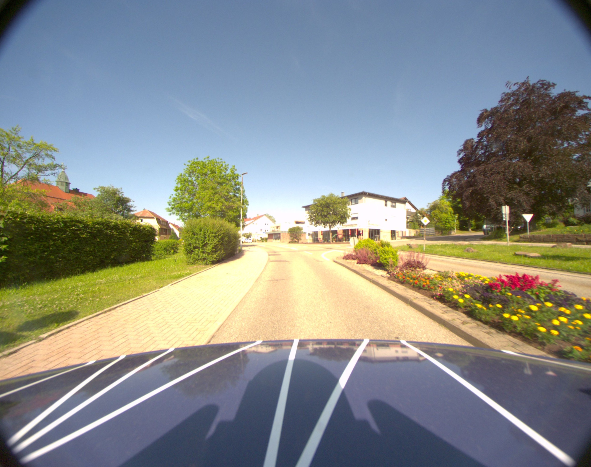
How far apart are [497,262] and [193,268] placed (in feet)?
46.0

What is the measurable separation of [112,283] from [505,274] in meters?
13.9

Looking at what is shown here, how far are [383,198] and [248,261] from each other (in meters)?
35.1

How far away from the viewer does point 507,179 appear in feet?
78.5

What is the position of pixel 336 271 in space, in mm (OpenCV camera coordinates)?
(1682, 1517, 8796)

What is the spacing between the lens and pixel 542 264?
845cm

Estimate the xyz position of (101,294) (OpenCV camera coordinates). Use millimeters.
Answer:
(-5014, 1490, 5320)

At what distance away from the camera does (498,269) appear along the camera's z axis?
9.01 meters

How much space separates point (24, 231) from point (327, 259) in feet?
40.0

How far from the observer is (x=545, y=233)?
19.9 m

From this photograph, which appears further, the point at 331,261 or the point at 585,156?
the point at 585,156

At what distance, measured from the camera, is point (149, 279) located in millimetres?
7040

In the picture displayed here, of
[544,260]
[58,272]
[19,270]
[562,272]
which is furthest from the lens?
[544,260]

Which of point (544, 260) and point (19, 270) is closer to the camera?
point (19, 270)

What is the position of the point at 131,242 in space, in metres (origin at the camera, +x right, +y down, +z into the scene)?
(-8.09, 0.30, 10.17)

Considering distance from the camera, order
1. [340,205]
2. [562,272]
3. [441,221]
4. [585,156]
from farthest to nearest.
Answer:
[441,221]
[340,205]
[585,156]
[562,272]

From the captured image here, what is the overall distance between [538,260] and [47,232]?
18.6 meters

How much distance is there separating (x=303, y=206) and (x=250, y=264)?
43.0 meters

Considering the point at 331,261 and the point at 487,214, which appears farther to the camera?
the point at 487,214

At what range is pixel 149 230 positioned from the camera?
11818 millimetres

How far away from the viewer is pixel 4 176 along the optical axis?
915 inches

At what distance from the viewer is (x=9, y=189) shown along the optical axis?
1999 centimetres

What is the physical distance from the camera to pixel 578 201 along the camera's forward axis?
19.3 metres
